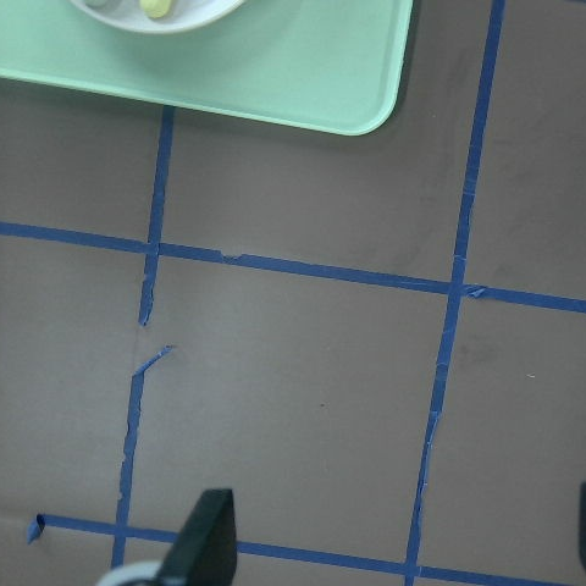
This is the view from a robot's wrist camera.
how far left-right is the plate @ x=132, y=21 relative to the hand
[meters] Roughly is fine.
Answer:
0.19 m to the left.
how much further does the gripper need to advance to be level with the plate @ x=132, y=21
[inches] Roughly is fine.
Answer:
12 in.
